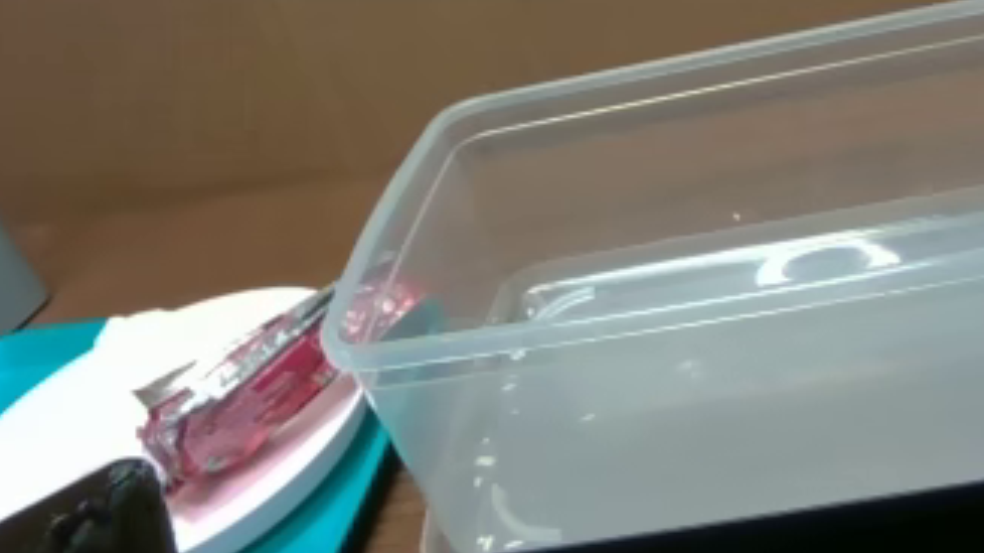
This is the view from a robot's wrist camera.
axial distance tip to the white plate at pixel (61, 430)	28.0 centimeters
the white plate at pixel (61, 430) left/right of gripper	left
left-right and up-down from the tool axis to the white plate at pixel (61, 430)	left 26.5 centimeters / down 22.8 centimeters
